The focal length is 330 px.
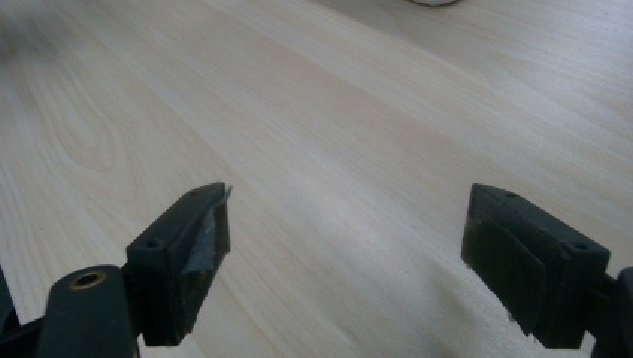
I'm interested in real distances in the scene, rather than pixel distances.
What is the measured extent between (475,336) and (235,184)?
0.391 ft

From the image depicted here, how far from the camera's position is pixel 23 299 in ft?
0.473

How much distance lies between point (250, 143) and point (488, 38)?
0.498ft

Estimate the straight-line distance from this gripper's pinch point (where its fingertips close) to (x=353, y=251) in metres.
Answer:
0.033

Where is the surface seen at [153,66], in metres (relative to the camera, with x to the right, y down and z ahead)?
(-0.112, -0.078, 0.223)

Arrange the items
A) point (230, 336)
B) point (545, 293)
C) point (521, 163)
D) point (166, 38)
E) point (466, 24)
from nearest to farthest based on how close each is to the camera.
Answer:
point (545, 293) → point (230, 336) → point (521, 163) → point (466, 24) → point (166, 38)

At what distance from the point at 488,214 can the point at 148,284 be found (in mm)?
80

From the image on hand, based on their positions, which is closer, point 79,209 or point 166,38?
point 79,209

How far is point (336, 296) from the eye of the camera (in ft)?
0.413

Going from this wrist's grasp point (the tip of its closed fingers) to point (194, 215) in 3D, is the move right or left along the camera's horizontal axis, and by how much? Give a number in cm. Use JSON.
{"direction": "left", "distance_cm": 3.7}

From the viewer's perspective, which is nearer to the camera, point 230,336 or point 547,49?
point 230,336

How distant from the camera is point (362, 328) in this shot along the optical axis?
11.9cm

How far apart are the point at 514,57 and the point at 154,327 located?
8.09 inches

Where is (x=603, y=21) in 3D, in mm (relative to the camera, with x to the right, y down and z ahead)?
(162, -89, 182)

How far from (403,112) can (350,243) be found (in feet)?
0.251

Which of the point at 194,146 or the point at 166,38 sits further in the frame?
the point at 166,38

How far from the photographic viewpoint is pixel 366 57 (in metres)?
0.195

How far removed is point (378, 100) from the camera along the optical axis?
175 mm

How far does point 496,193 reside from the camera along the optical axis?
8.4cm

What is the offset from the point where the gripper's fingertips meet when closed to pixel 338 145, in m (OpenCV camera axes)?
(0.002, -0.023, 0.051)

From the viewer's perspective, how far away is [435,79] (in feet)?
0.582

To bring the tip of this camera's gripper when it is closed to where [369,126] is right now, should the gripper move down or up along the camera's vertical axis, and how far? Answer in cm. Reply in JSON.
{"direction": "up", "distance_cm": 3.4}

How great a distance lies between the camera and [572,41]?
178 mm

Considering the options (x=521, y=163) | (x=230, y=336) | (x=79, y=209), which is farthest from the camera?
(x=79, y=209)

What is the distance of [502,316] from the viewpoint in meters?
0.114

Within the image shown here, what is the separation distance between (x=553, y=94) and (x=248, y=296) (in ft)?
0.569

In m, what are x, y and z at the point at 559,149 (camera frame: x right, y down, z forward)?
(0.109, -0.013, 0.144)
